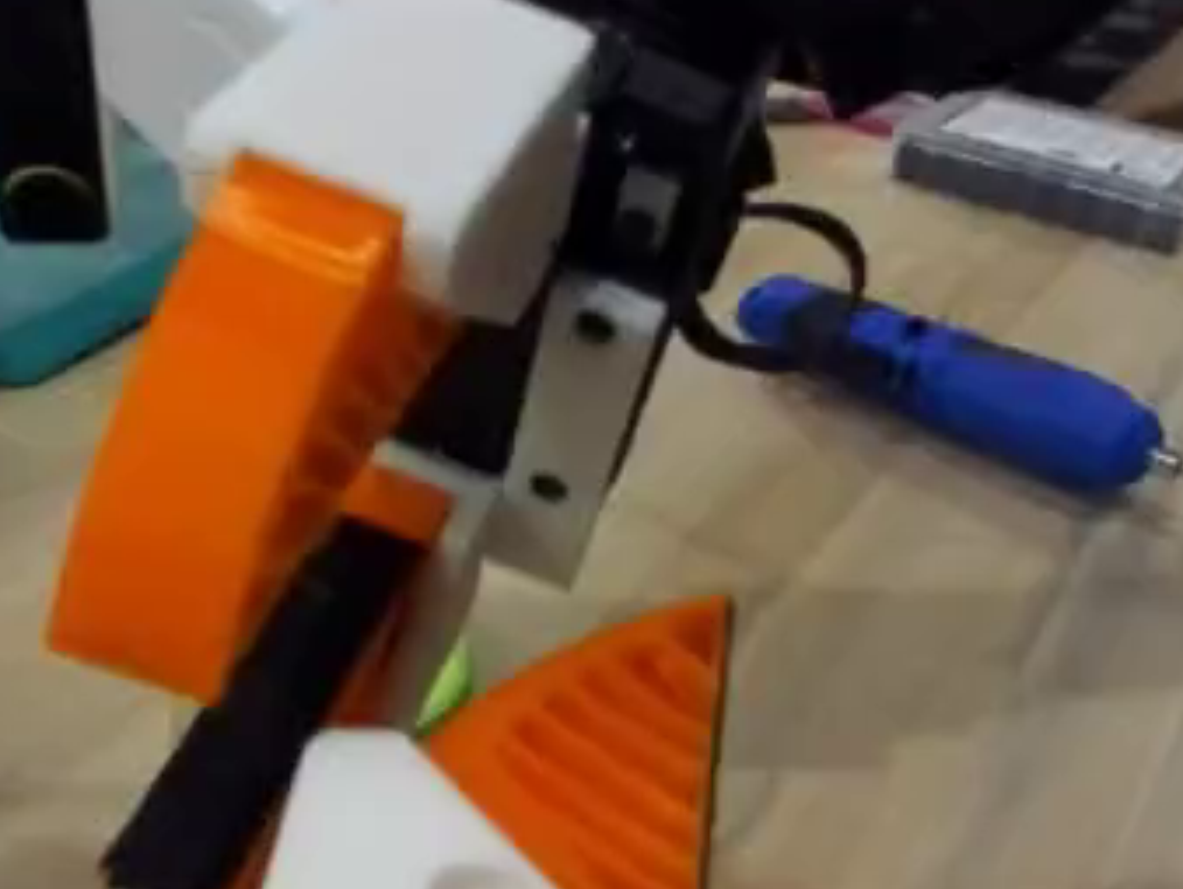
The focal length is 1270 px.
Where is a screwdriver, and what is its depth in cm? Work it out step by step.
Position in the image: (1016, 404)
Endpoints: (952, 440), (991, 343)
Size in the image = √((991 − 952)² + (440 − 343)²) = 105 px
True size ≈ 4.5 cm
Distance = focal length × true size / size in the image = 1270 × 4.5 / 105 = 54.4 cm
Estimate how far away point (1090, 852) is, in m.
0.384
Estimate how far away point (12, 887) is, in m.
0.349
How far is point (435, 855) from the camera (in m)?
0.110
